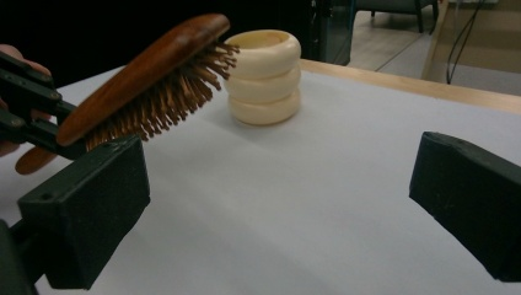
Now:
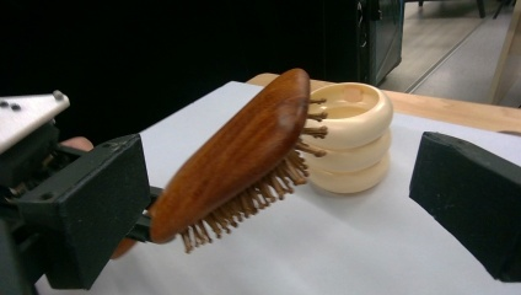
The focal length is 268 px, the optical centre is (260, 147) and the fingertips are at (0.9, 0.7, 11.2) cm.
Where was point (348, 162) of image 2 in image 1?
[259, 92]
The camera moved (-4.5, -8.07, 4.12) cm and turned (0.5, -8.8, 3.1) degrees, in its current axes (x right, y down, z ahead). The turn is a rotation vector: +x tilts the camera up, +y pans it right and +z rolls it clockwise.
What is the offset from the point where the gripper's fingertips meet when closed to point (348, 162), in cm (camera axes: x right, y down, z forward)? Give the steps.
Same point in image 1: (259, 92)
Lens distortion: small
Corrected for the turn = (259, 92) rotated by (-0.5, 8.8, -3.1) degrees = (297, 93)
Disparity in y = 93 - 162 = -69 px
Pixels from centre = 93 - 147 = -54 px
Depth = (focal length * move down - pixels from centre * move ahead) / disparity = (268 * (-8.07) - (-54) * 4.12) / (-69) = (-2162.76 - (-222.48)) / (-69) = -1940.28 / (-69) = 28.1 cm
Right of the camera = (x - centre x) * depth / focal length = (348 - 260) * 28.1 / 268 = 9.2 cm
Down from the camera = (y - centre y) * depth / focal length = (162 - 147) * 28.1 / 268 = 1.6 cm
Offset = (right, down, depth) - fingertips = (9.2, 1.6, 28.1) - (0.9, 0.7, 11.2) = (8.3, 0.9, 16.9) cm
Is that point where the fingertips would close? no
